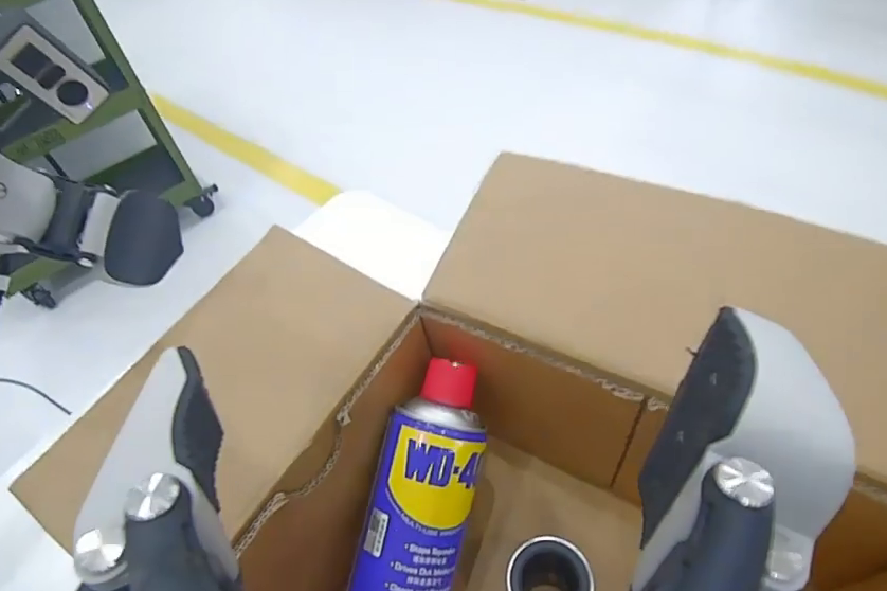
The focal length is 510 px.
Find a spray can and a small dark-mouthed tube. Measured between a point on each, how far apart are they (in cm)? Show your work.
Spray can: at (419, 530), depth ≈ 30.4 cm
Small dark-mouthed tube: at (549, 579), depth ≈ 31.8 cm
Gap in the image plane ≈ 9.2 cm
Depth gap = 31.8 − 30.4 = 1.4 cm
Distance = √(gap in the image plane² + depth gap²) = √(9.2² + 1.4²) = 9.3 cm
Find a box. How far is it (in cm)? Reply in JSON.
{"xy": [727, 283], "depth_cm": 27.2}
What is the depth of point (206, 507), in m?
0.080
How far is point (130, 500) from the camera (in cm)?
7.5
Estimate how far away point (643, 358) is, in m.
0.272
